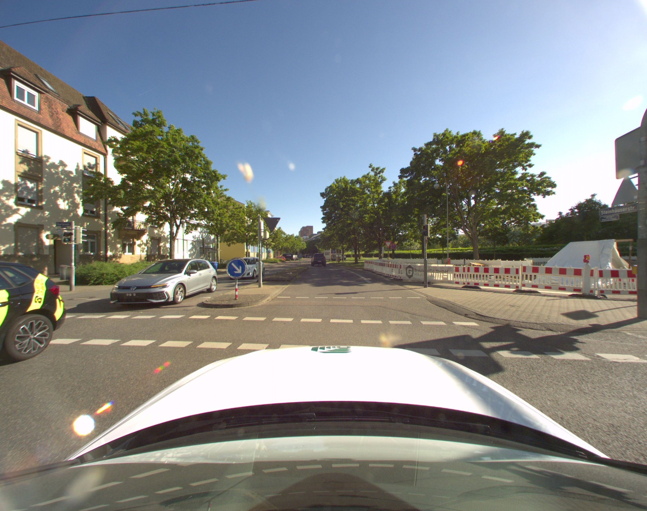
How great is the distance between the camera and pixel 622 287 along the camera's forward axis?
10.3 meters

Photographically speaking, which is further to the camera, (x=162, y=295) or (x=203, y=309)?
(x=162, y=295)

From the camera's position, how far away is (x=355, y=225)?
3539 cm

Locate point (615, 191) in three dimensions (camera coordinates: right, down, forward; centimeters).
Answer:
(771, -165, 650)

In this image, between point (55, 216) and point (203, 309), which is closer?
point (203, 309)

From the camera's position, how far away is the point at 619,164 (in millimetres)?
6617

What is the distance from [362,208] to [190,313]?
25.1 meters

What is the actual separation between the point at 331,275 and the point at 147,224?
23.9 m

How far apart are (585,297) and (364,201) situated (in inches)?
756

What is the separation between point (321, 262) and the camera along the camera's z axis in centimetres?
3384

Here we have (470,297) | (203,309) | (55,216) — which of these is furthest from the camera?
(55,216)

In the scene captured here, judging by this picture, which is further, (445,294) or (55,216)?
(55,216)

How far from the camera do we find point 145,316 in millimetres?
6052

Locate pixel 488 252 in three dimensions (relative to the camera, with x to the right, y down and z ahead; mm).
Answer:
(26201, -318, 39654)

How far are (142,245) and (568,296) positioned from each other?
34.7 metres

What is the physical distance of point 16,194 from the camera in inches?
640

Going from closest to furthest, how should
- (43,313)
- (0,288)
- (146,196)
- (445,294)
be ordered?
1. (0,288)
2. (43,313)
3. (445,294)
4. (146,196)

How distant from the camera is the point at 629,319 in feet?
17.9

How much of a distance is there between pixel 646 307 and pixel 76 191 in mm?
33138

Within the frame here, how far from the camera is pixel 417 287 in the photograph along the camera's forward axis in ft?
37.6

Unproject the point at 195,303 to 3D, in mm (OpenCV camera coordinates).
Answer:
(-4193, 1529, 7628)

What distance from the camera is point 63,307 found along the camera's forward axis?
4144 mm

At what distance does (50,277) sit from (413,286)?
1187 cm
